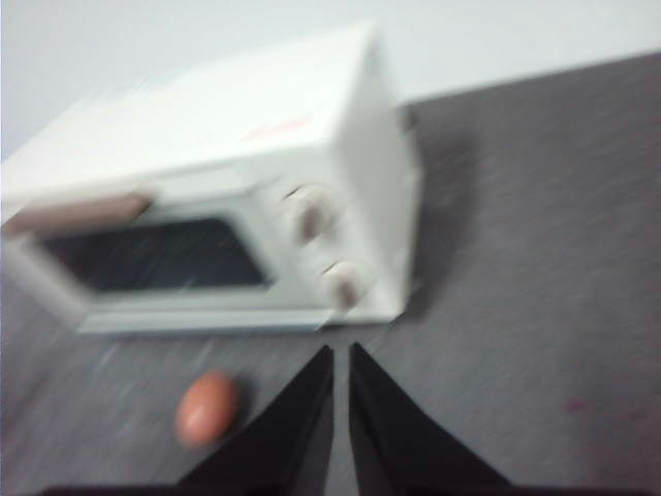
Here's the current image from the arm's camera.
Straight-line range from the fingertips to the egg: 28.6 cm.
